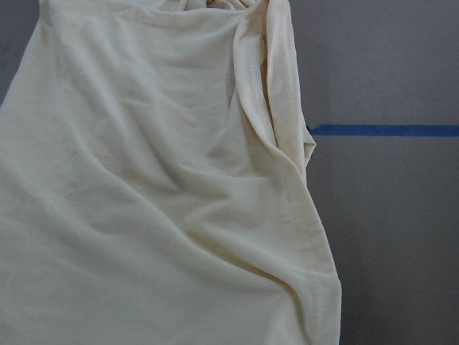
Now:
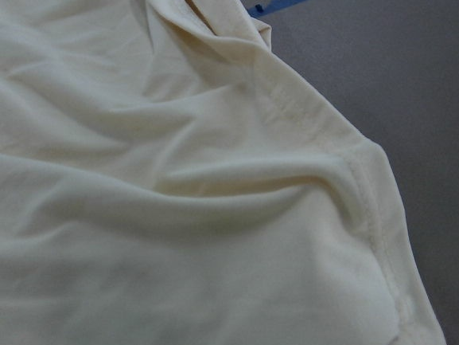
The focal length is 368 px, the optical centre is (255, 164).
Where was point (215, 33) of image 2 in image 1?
[274, 134]
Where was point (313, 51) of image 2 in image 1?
[340, 178]
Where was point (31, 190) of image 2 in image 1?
[112, 201]
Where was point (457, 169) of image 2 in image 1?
[398, 316]
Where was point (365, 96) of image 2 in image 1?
[360, 232]
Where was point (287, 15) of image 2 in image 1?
[334, 140]
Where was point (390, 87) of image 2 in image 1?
[382, 233]
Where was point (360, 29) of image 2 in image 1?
[382, 176]
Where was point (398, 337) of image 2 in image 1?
out of view
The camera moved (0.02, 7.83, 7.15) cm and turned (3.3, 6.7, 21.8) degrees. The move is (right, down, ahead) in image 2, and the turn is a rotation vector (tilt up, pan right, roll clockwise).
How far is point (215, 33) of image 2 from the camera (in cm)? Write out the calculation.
In image 1: (274, 134)
Lens distortion: small
Without the rotation = (274, 134) rotated by (-3.3, -6.7, -21.8) degrees = (223, 158)
Shift in y = 158 − 33 = 125 px
Pixels from centre = 158 − 164 = -6 px
Depth = (focal length × move down − pixels from centre × move ahead) / shift = (368 × 7.83 − (-6) × 7.15) / 125 = (2881.44 − (-42.9)) / 125 = 2924.34 / 125 = 23.4 cm
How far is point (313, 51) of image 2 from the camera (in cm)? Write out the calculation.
In image 1: (340, 178)
Lens distortion: small
Without the rotation = (340, 178) rotated by (-3.3, -6.7, -21.8) degrees = (300, 174)
Shift in y = 174 − 51 = 123 px
Pixels from centre = 174 − 164 = 10 px
Depth = (focal length × move down − pixels from centre × move ahead) / shift = (368 × 7.83 − 10 × 7.15) / 123 = (2881.44 − 71.5) / 123 = 2809.94 / 123 = 22.8 cm
